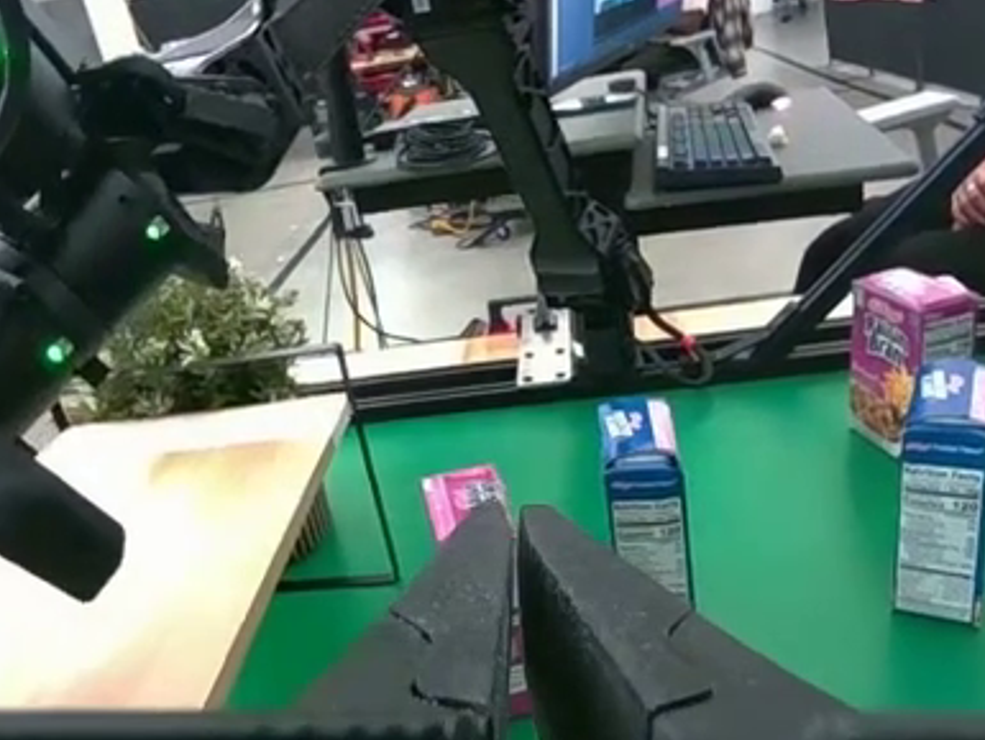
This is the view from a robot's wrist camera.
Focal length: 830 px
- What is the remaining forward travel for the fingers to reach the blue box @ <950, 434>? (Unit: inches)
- Approximately 10.9 in
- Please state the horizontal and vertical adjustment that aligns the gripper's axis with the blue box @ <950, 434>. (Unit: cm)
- 24.0 cm to the right, 10.0 cm down
